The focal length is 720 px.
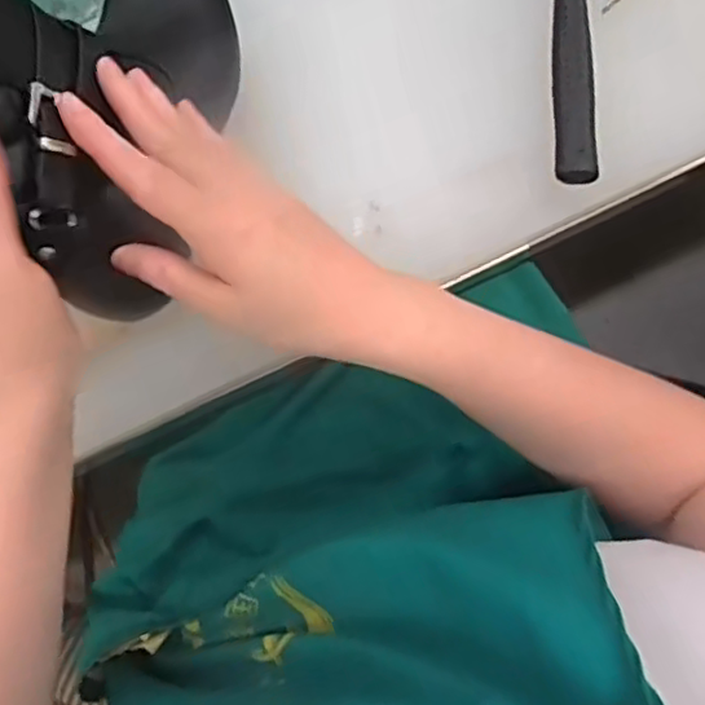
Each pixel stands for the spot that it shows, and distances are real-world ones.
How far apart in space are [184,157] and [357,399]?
0.756 feet

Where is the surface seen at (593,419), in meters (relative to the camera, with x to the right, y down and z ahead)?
(0.115, 0.032, 0.364)

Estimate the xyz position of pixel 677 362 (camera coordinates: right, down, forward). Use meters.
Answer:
(0.615, 0.016, 1.444)

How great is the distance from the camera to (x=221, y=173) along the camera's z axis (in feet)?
1.034

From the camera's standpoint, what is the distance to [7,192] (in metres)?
0.256

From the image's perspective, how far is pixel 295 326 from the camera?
0.316 metres

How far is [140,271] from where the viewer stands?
314mm

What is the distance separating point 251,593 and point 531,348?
196 mm

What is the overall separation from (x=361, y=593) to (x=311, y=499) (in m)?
0.136

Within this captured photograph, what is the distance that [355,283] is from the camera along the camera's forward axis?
0.311m

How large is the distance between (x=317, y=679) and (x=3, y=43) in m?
0.288

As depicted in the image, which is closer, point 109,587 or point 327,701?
point 327,701

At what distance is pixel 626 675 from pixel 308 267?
0.187 metres

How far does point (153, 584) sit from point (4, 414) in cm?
22.4

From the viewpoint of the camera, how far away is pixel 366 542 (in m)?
0.370

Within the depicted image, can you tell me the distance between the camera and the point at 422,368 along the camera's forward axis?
0.330 metres

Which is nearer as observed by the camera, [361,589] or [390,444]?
[361,589]

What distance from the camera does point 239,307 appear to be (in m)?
0.311

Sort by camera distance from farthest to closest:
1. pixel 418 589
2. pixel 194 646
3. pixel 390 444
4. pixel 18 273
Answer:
pixel 390 444, pixel 194 646, pixel 418 589, pixel 18 273

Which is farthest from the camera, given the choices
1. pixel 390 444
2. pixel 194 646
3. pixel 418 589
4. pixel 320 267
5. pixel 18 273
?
pixel 390 444

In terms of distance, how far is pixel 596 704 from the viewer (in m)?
0.250

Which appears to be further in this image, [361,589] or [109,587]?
[109,587]

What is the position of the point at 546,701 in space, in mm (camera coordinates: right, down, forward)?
(64, 117, 256)
